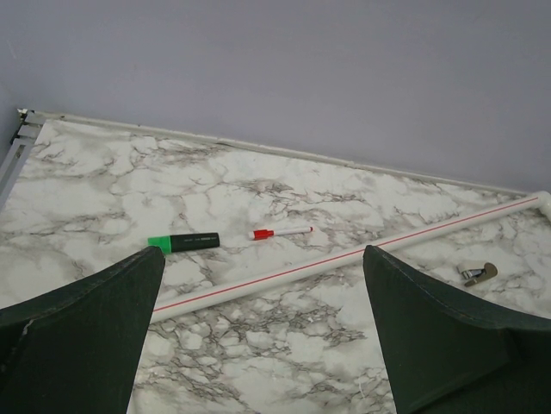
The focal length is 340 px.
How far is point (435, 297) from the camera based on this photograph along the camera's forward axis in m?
0.087

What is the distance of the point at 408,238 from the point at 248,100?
14.33 inches

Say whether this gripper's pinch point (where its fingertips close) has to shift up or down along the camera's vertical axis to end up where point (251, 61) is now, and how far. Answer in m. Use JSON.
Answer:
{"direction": "up", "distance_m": 0.240}

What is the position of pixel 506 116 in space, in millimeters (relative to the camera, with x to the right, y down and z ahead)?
(397, -165, 580)

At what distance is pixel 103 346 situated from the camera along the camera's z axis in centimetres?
10.0

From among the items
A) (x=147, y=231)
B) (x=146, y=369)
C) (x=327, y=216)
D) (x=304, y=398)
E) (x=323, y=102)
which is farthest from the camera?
(x=327, y=216)

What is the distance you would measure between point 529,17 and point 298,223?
42.5 centimetres

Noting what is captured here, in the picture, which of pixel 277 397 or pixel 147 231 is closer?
pixel 277 397

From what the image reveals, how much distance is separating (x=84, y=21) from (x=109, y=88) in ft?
0.364

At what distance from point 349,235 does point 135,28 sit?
45.5 cm

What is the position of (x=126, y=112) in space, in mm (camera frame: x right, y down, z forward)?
(-267, -173, 590)

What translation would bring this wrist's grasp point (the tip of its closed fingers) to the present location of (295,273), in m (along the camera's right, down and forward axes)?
(0.033, 0.076, 0.367)

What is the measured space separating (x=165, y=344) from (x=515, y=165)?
2.437 feet

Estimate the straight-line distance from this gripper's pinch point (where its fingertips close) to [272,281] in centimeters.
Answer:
35.9

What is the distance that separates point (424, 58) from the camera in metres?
0.485

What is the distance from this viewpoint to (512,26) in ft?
1.446

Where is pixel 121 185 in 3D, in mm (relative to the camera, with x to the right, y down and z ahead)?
(-252, -41, 540)

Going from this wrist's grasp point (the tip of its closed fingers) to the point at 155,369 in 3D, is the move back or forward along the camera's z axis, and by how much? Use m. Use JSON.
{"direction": "forward", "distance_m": 0.277}

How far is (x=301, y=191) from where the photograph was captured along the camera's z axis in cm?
62.1

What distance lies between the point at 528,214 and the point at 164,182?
0.766 metres

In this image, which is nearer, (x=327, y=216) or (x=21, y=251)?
(x=21, y=251)

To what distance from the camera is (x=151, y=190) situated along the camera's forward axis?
1.798 feet

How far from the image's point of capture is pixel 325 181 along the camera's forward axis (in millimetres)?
646

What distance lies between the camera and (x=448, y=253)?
631mm

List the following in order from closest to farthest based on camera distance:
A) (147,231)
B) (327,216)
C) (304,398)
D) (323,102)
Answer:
(304,398), (147,231), (323,102), (327,216)

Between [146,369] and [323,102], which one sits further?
[323,102]

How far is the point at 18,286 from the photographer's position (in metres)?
0.435
